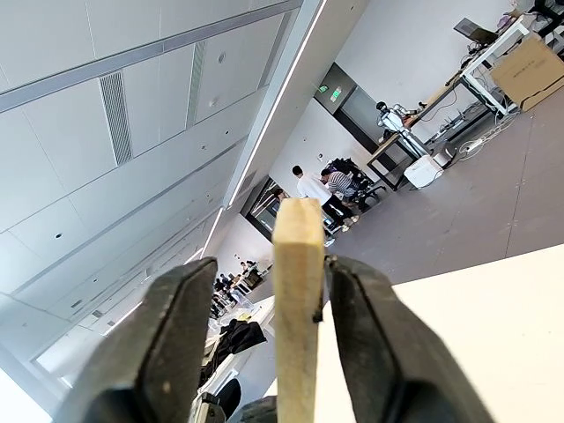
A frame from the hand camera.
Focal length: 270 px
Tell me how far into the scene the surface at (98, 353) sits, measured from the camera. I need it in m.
approximately 0.06 metres
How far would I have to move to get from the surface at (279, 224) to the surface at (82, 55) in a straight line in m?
approximately 2.08 metres
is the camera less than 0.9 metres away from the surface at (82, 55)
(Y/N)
N
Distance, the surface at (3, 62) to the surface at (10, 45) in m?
approximately 0.09 metres
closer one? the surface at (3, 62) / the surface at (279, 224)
the surface at (279, 224)
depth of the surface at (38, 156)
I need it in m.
approximately 1.77 metres
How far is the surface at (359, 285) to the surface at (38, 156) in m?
approximately 2.40 metres
